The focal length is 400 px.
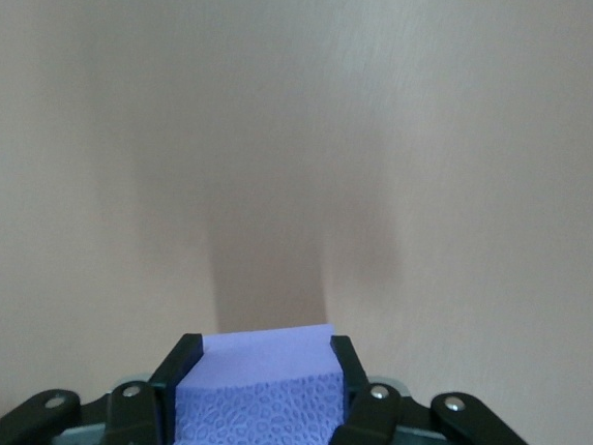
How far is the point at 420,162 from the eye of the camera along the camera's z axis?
219 millimetres

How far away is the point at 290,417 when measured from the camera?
12.2 cm

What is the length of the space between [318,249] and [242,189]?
56mm

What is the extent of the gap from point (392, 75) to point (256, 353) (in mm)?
167

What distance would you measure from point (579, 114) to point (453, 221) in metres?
0.085

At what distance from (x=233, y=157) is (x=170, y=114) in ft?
0.161

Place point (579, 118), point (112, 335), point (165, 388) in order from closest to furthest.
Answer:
point (165, 388) → point (579, 118) → point (112, 335)

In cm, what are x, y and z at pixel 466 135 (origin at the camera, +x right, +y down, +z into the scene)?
(9.2, -4.7, 21.6)

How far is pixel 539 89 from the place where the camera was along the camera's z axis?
0.212 m

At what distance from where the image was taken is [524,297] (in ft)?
0.682

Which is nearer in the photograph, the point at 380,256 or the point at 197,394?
the point at 197,394

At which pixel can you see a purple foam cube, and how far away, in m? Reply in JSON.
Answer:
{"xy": [263, 399], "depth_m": 0.123}

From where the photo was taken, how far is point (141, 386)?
0.117 meters

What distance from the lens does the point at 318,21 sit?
0.232m

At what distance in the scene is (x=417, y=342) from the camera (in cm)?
21.4

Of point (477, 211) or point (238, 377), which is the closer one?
point (238, 377)

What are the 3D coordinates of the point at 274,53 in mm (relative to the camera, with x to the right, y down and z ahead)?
(-13, -100, 234)

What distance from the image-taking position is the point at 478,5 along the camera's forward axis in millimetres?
219
